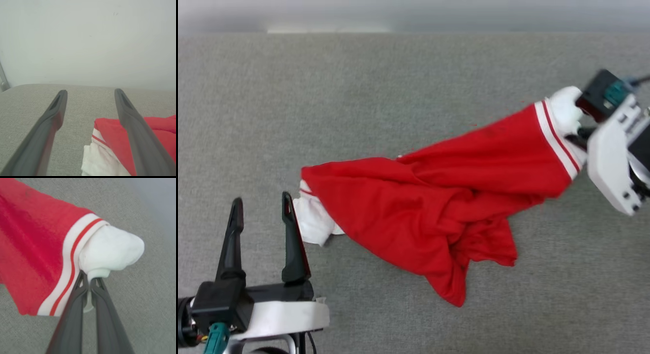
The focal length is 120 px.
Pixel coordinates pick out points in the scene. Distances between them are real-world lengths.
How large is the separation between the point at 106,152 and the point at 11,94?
1.262 feet

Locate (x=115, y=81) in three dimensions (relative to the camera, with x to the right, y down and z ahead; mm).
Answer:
(149, -38, 636)

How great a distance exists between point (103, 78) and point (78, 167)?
493 mm

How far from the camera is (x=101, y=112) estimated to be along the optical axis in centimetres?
31.1

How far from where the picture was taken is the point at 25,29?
1.986 ft

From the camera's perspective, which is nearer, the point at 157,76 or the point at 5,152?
the point at 5,152

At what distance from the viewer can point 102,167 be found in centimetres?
18.3

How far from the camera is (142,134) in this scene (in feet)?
0.204

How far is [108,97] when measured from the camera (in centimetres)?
37.3

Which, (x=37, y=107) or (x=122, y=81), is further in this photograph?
(x=122, y=81)

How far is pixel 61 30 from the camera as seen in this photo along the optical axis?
57.1cm

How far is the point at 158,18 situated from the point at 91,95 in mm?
430

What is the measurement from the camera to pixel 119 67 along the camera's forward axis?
0.595m

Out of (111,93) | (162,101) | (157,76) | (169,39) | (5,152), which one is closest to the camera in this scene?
(5,152)

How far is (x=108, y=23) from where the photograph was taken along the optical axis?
0.513m

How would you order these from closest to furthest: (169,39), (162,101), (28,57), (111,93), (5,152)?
(5,152)
(162,101)
(111,93)
(169,39)
(28,57)

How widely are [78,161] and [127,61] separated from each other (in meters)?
0.495

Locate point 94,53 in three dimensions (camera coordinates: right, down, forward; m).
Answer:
(0.034, -0.171, 0.591)

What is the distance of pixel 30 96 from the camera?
398 mm

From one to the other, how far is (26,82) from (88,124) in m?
0.640

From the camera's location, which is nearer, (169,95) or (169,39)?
(169,95)

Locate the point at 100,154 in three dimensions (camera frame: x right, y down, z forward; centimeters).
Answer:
(2.0, 11.1, 19.9)

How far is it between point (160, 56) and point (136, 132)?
0.586 meters
